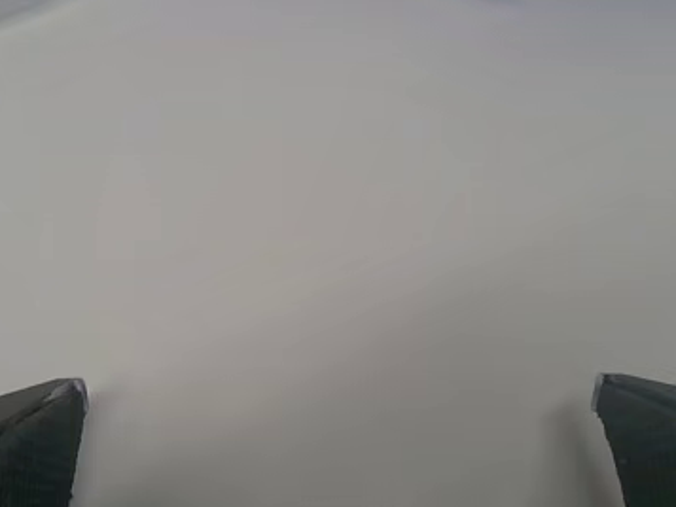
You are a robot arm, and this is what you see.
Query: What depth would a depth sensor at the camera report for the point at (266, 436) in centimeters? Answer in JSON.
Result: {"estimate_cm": 10.0}
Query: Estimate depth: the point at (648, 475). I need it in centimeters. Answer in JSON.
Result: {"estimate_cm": 8.6}
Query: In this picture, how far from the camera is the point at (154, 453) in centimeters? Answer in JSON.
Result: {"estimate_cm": 9.7}
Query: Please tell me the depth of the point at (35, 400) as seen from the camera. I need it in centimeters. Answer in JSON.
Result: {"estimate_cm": 8.3}
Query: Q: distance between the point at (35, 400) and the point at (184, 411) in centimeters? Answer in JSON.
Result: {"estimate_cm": 2.4}
